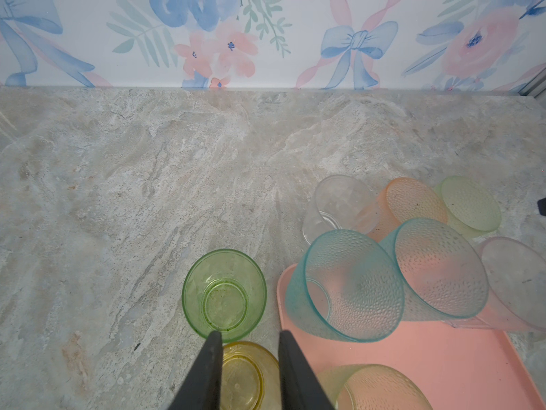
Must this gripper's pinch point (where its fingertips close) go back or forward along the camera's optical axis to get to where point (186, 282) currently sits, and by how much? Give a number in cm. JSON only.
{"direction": "forward", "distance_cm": 10.4}

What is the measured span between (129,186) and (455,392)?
46.2 cm

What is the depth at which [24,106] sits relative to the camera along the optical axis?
0.34 m

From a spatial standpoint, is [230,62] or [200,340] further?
[230,62]

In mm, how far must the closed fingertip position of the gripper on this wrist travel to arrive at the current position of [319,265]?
105

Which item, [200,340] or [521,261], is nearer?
[200,340]

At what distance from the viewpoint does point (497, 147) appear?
49.5cm

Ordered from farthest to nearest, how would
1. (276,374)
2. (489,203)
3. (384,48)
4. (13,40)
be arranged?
(384,48) > (13,40) > (489,203) > (276,374)

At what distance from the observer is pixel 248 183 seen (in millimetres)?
350

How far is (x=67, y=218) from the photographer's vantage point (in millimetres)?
274

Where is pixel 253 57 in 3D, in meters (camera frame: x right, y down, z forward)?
(-0.040, -0.260, 0.437)

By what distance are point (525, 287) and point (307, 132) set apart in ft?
1.08

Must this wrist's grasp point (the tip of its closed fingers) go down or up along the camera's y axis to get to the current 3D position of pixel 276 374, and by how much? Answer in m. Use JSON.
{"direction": "down", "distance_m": 0.074}

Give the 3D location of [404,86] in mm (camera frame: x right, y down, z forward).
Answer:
(300, -255, 566)

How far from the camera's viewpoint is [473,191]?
1.016 feet

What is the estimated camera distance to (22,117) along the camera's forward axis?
332mm

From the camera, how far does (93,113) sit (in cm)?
35.9

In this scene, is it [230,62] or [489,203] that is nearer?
[489,203]

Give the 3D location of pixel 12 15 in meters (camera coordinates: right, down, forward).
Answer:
(-0.384, -0.261, 0.311)

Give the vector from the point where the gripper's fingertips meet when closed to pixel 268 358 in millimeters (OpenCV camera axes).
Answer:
(5, 62, 89)

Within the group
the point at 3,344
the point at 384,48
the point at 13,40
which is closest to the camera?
the point at 3,344

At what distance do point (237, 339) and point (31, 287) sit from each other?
0.811 ft

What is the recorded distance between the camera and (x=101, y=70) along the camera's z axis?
1.294ft

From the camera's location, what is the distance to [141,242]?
11.00 inches

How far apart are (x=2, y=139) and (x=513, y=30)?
931 millimetres

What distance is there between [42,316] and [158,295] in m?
0.12

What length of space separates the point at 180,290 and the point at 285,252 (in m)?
0.14
